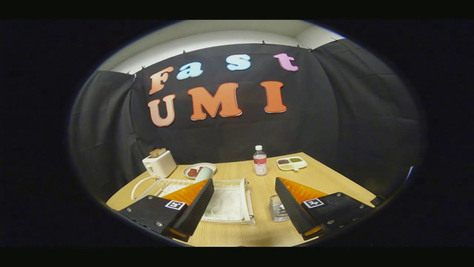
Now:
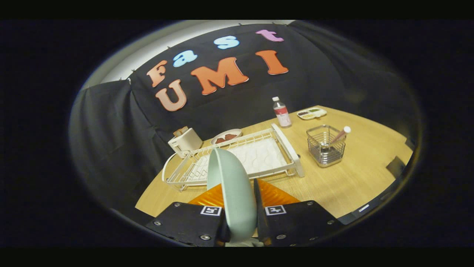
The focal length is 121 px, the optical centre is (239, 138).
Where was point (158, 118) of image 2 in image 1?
[143, 128]
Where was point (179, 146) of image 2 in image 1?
[152, 168]
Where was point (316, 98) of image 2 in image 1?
[303, 144]
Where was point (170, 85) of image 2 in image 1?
[164, 98]
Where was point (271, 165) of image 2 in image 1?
[229, 215]
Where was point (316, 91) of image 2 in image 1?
[307, 138]
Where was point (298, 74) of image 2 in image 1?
[295, 116]
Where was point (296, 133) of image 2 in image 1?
[267, 184]
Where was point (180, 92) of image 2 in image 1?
[171, 109]
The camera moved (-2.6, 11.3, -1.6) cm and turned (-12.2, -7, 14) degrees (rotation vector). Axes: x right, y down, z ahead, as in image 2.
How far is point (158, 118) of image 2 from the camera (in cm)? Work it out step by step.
In image 1: (143, 128)
Lens distortion: too large to triangulate
Depth ~ 88.6 cm
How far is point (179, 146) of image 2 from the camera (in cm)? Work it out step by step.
In image 1: (152, 168)
Lens distortion: too large to triangulate
Depth ~ 64.8 cm
